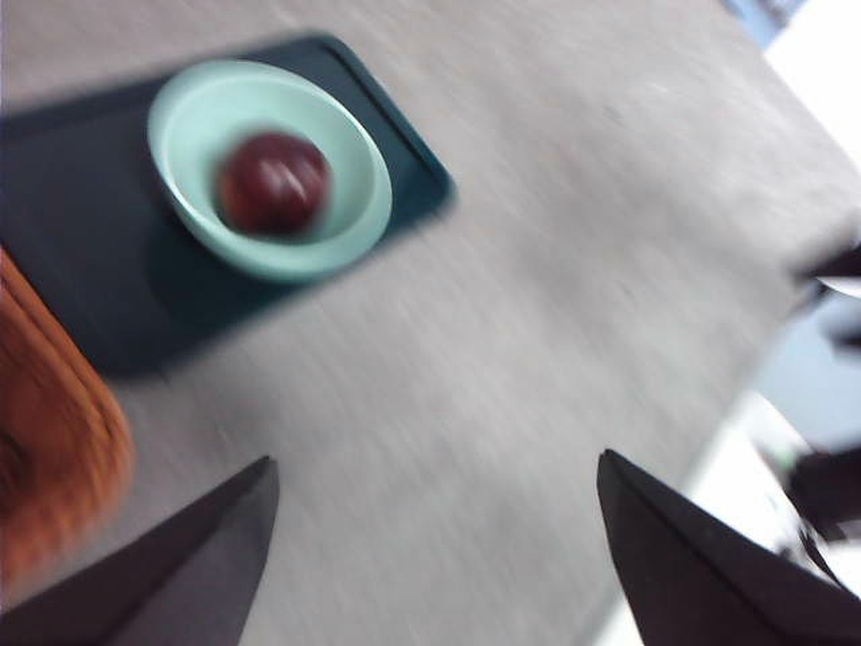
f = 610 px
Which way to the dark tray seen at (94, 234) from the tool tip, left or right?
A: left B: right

A

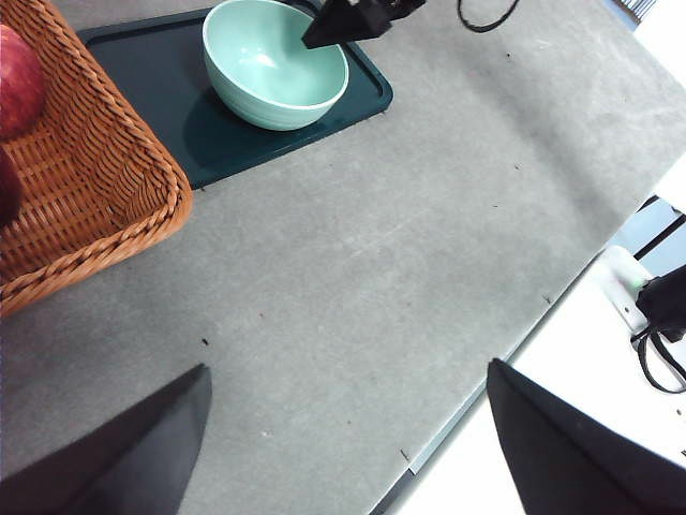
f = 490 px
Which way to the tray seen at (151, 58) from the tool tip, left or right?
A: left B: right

A

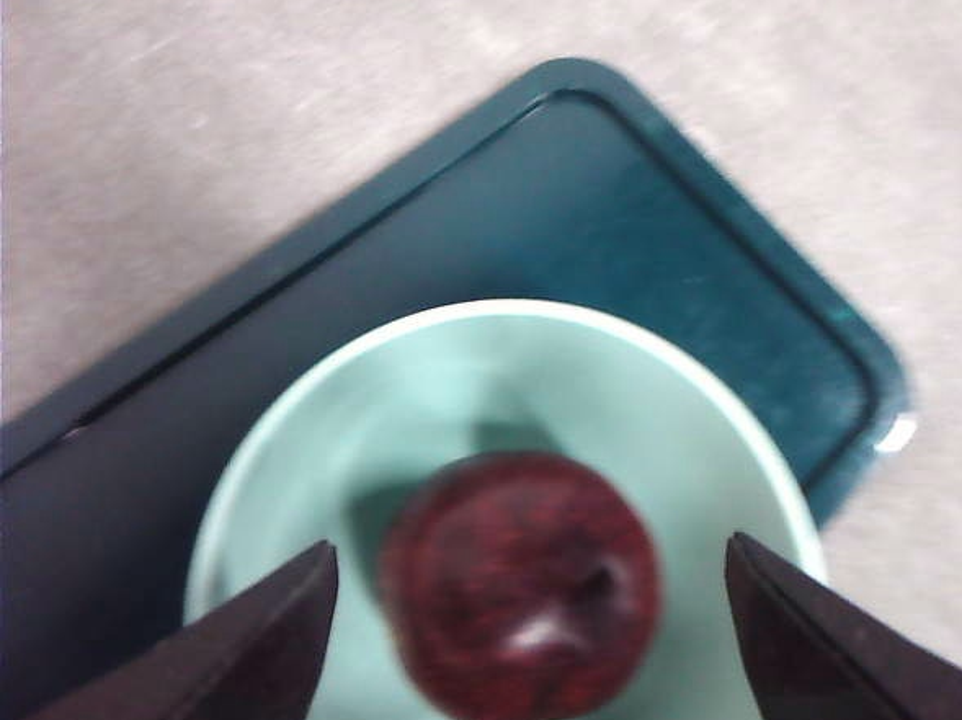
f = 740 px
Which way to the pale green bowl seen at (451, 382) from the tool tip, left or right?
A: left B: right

A

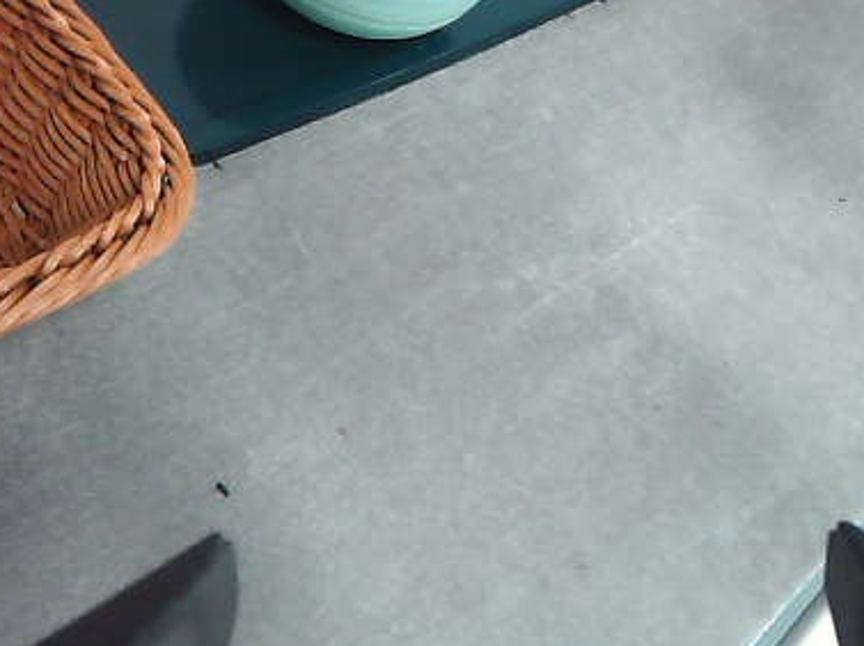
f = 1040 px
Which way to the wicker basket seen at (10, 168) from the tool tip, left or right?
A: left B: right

A

